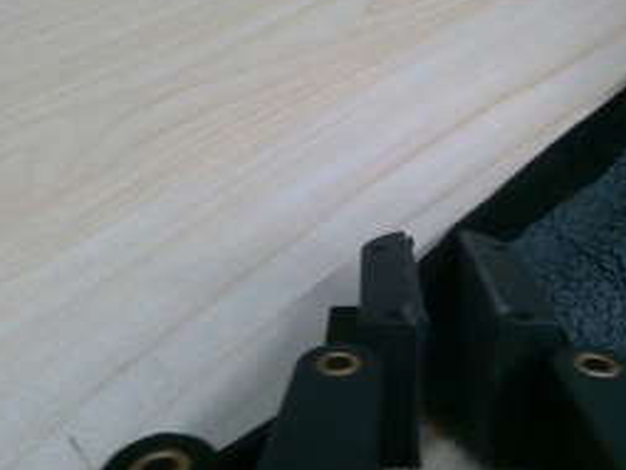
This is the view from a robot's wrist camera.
Of pixel 275,1 and pixel 431,424, the camera is farther from pixel 275,1.
The distance between the lens and pixel 40,354 is 110 millimetres.
From pixel 157,176 to pixel 251,216 it is 25 millimetres.
The estimated distance from pixel 298,107 to pixel 204,154 is 28 millimetres.
Looking through the camera, pixel 204,154 is about 136 millimetres away.
Pixel 251,216 is at a depth of 126 millimetres.
The picture puts pixel 298,107 at a depth of 144 millimetres.
Taking depth into account, pixel 275,1 and pixel 431,424 are 135 millimetres apart.
